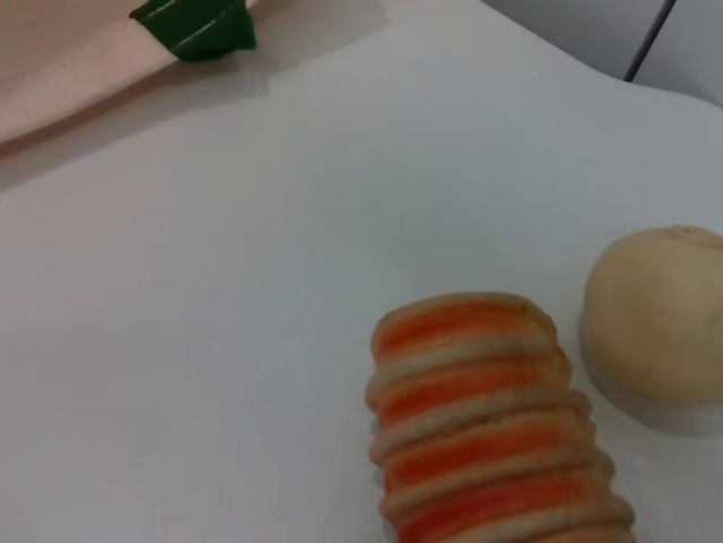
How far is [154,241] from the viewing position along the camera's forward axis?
9.59 inches

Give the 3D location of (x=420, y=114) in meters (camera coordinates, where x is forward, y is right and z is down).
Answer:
(0.298, 0.023, -0.069)

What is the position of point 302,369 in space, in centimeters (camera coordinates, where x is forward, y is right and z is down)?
(22.2, -2.2, 3.1)

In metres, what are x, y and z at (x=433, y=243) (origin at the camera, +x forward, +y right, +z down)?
(0.257, 0.024, -0.011)

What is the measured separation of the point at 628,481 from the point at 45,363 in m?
0.18

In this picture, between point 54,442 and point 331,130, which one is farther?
point 331,130

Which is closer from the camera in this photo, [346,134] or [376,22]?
[346,134]

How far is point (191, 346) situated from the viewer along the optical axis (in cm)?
22.2

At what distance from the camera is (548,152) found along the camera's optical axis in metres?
0.29

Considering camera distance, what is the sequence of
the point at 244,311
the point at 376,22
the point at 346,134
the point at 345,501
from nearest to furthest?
the point at 345,501 → the point at 244,311 → the point at 346,134 → the point at 376,22

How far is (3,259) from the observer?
9.15 inches

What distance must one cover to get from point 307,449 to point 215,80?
0.551 feet

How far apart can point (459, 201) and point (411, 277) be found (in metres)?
0.04

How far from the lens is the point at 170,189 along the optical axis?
0.26m

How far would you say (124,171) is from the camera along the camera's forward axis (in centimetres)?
26.0

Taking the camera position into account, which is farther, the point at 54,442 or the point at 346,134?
the point at 346,134

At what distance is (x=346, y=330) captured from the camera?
23.1 cm

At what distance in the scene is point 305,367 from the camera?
22.2 cm

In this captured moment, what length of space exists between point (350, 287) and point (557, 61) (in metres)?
0.17

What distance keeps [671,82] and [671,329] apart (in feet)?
0.61

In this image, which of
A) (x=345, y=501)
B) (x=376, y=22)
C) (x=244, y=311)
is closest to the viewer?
(x=345, y=501)

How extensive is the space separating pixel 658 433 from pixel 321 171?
0.15 metres

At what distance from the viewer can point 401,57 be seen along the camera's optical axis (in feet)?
1.04
